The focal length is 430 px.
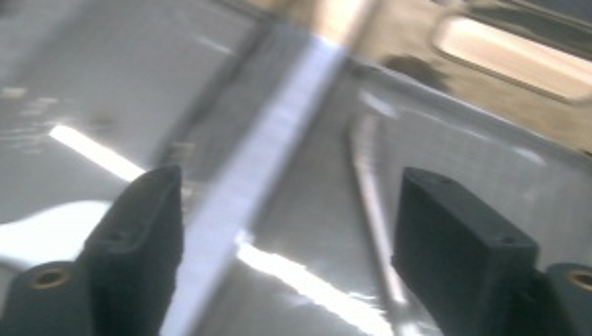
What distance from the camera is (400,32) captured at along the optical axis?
0.817ft

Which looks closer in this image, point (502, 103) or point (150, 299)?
point (150, 299)

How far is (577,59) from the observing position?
219mm

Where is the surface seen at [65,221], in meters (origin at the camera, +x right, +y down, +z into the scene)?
(-0.112, 0.026, 0.197)

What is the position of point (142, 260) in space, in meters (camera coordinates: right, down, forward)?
(-0.025, 0.015, 0.067)

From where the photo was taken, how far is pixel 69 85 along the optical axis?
0.25 m

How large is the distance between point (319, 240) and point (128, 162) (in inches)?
4.51

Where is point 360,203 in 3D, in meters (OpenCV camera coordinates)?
(0.035, 0.019, 0.239)

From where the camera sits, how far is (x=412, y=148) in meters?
0.26

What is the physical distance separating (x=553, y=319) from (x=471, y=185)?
0.637 feet

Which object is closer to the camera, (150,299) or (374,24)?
(150,299)

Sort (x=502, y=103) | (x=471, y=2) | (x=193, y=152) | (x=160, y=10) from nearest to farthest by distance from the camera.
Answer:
1. (x=193, y=152)
2. (x=471, y=2)
3. (x=502, y=103)
4. (x=160, y=10)

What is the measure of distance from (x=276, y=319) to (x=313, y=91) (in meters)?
0.14

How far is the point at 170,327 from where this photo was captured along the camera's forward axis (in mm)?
202

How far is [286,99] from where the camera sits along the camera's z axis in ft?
0.86

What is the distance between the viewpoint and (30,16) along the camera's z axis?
269 mm

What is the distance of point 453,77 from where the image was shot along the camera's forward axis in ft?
0.85

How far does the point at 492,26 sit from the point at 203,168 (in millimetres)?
158

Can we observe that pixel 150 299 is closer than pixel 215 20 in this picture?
Yes

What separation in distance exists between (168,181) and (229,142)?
0.448 ft

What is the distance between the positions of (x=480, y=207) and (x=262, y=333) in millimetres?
151

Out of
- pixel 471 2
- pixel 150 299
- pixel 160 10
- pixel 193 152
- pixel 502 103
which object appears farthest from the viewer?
pixel 160 10

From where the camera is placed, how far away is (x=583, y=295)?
0.07m
